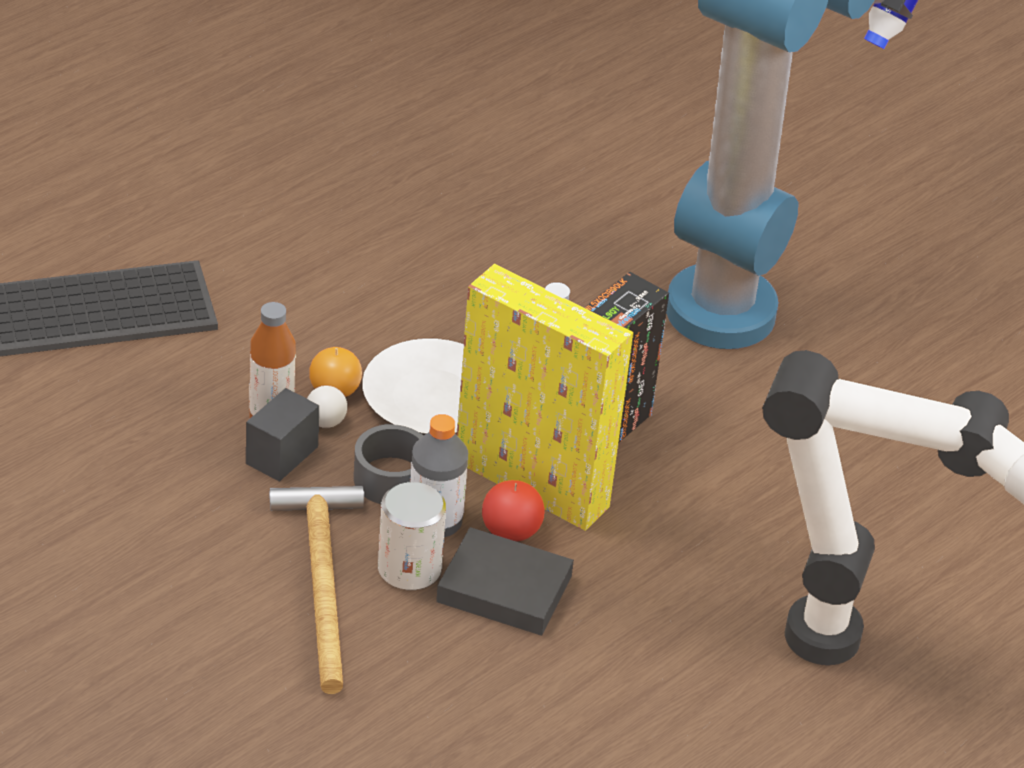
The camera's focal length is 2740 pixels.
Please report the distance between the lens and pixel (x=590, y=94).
3.94 m

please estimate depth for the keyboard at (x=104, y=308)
3.49 m

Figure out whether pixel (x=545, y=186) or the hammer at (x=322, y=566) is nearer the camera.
the hammer at (x=322, y=566)

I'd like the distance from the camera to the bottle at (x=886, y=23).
3.63 m

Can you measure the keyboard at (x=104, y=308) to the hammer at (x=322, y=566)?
0.54 m

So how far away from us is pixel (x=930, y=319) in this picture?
3.62 m

